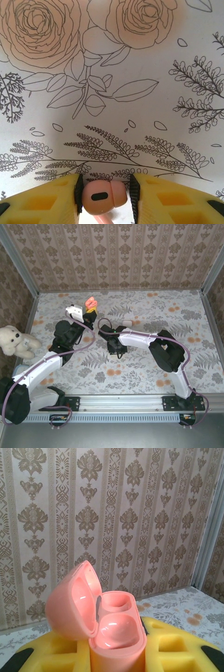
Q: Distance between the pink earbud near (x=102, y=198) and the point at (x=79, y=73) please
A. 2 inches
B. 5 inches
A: A
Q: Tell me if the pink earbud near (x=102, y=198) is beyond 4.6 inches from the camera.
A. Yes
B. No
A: B
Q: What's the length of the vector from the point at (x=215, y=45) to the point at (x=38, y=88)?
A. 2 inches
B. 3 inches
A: B
